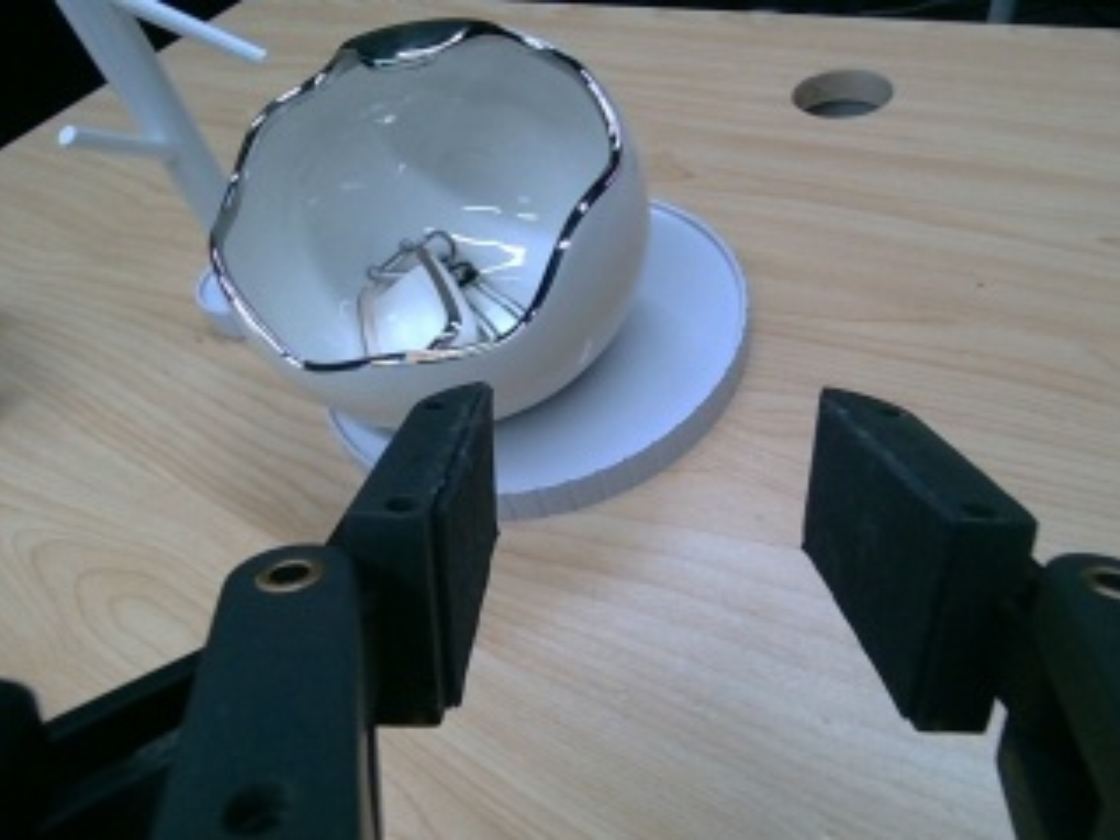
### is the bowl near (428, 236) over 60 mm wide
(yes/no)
Yes

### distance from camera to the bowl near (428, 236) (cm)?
About 29.4 cm

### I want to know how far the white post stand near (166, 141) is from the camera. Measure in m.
About 0.293 m

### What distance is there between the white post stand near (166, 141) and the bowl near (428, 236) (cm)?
About 10.8 cm

